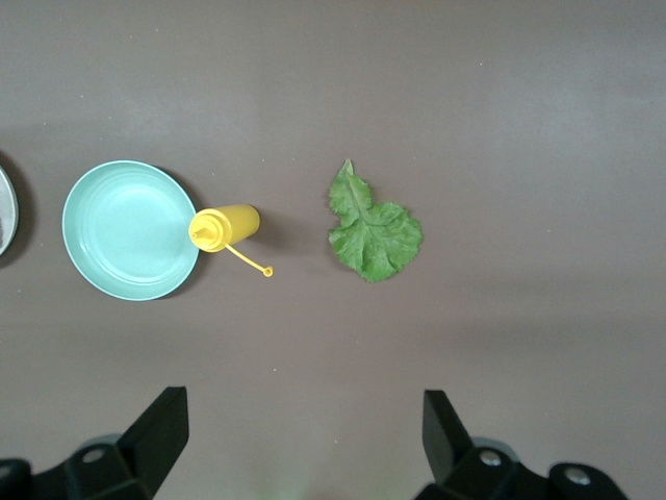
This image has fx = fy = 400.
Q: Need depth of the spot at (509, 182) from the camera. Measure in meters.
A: 0.549 m
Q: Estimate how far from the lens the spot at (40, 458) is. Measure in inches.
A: 26.0 in
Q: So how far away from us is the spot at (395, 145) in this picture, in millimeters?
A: 548 mm
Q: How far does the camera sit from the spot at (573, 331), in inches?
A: 22.8 in
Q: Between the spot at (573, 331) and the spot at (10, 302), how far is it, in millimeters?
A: 849 mm
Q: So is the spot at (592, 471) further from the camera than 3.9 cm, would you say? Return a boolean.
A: true
